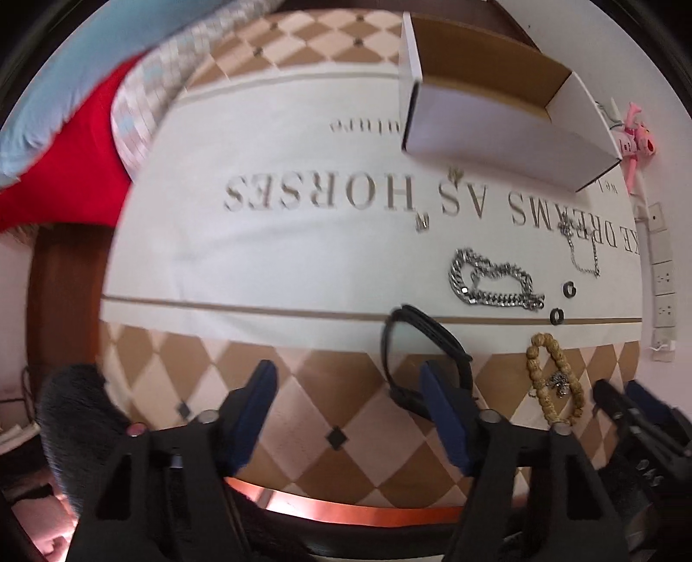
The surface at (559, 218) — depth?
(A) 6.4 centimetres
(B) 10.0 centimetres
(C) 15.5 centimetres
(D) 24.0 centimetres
(C)
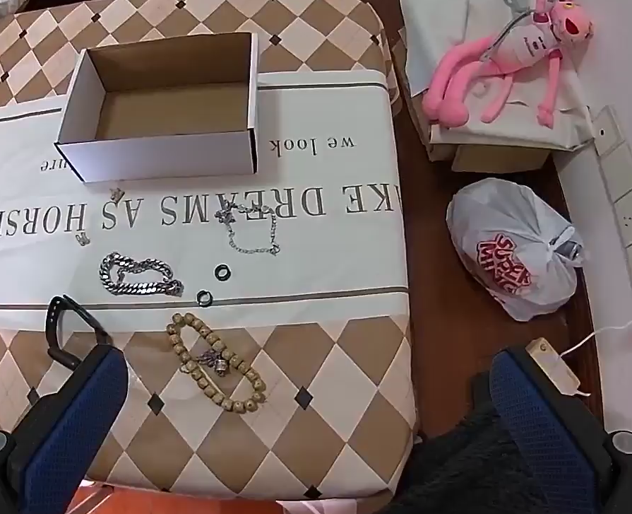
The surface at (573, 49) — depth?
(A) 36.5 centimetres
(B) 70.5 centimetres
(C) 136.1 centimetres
(B)
